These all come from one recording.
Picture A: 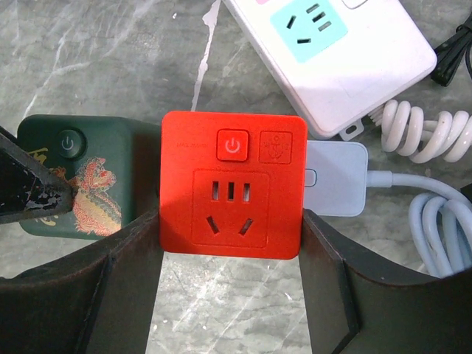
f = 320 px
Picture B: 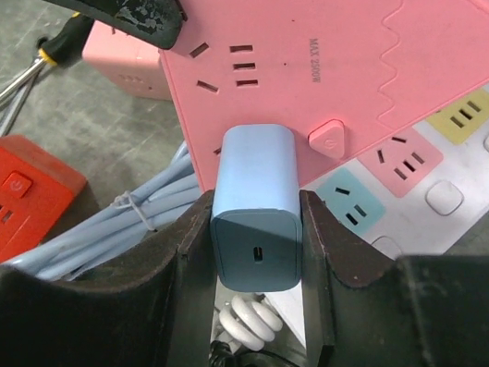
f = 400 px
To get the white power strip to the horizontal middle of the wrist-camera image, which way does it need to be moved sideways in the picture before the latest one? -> Left
